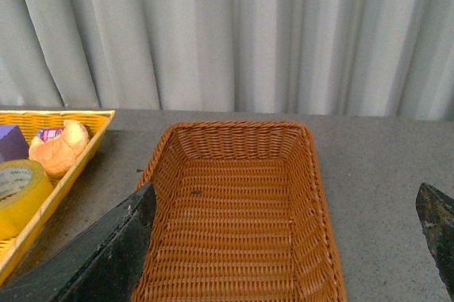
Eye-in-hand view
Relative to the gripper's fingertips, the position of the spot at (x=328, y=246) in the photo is lower.
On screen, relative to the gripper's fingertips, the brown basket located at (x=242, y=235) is lower.
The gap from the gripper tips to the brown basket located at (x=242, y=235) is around 0.336 meters.
